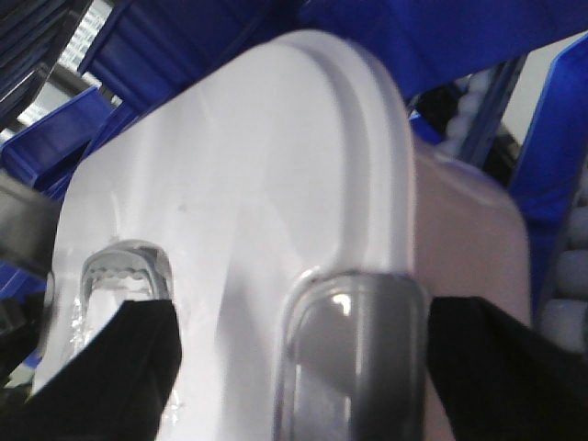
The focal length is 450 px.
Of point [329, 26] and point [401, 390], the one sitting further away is point [329, 26].
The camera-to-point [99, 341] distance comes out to 91 mm.
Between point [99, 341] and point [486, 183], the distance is 137 mm.
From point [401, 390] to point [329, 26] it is 471 mm.
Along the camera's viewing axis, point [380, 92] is 122 mm out.
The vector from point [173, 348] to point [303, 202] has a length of 50 mm.
